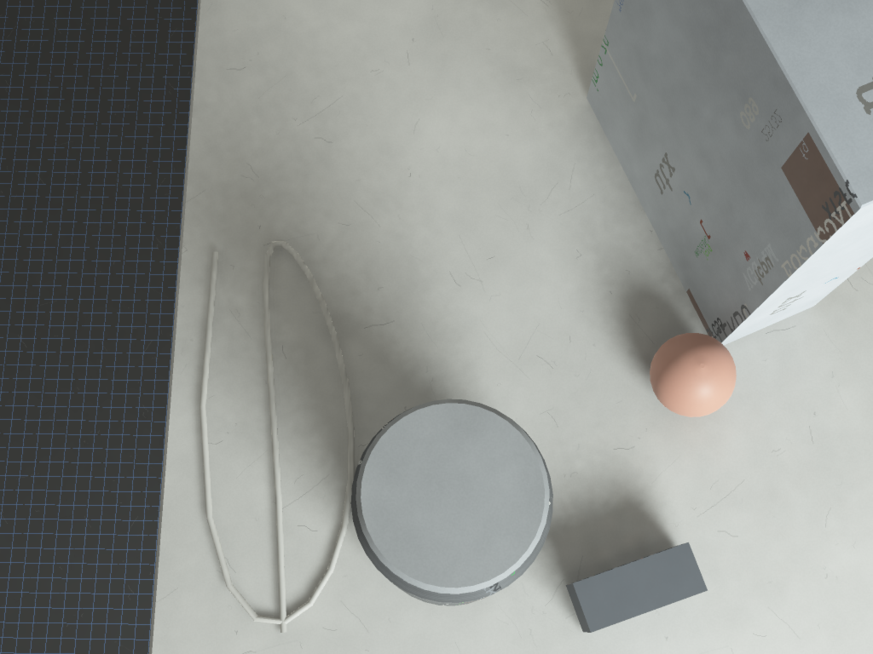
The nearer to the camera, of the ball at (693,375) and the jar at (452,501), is the jar.
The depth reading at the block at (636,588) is 53 cm.
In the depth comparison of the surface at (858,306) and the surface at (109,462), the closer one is the surface at (858,306).
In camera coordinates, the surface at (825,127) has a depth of 39 cm.
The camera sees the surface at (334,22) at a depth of 64 cm.
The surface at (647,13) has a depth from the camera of 50 cm.
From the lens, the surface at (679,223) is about 56 cm away.
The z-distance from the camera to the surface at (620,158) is 61 cm.
